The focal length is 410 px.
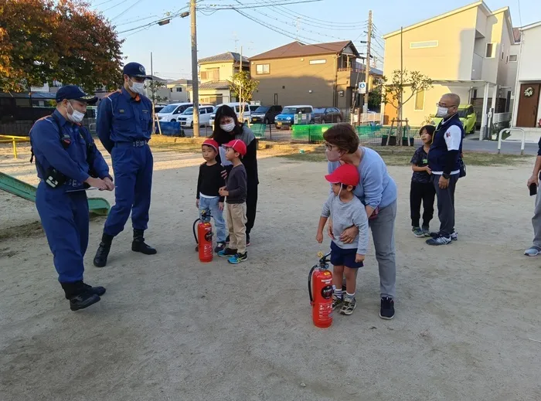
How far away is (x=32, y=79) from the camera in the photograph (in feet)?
62.1

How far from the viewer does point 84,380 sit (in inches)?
100

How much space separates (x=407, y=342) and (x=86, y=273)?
312 centimetres

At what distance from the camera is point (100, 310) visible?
3432 mm

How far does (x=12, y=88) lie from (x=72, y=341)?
63.0 ft

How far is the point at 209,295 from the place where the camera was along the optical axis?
12.1ft

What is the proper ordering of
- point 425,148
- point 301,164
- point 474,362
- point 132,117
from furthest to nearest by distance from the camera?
point 301,164
point 425,148
point 132,117
point 474,362

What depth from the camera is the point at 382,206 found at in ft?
10.3

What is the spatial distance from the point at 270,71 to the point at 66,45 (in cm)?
2639

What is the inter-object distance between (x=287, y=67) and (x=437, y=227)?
127 feet

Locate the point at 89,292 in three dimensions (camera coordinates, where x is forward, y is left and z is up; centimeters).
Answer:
(344, 151, -76)

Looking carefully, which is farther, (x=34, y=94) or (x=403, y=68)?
(x=34, y=94)

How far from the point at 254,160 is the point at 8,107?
24.6m

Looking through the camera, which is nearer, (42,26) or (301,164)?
(301,164)

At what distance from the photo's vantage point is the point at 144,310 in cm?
343

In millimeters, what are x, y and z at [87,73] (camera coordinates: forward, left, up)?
(20703, 9146, 6381)

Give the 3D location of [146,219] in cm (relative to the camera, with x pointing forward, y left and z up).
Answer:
(479, 144, -21)

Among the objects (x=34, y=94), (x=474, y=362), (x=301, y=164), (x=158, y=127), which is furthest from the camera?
(x=34, y=94)

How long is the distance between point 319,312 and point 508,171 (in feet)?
31.4

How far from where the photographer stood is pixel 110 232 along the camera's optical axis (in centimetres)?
436

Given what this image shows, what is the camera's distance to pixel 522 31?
20.4 metres

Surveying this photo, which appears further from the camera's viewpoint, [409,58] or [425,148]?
[409,58]

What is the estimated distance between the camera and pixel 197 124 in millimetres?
20906
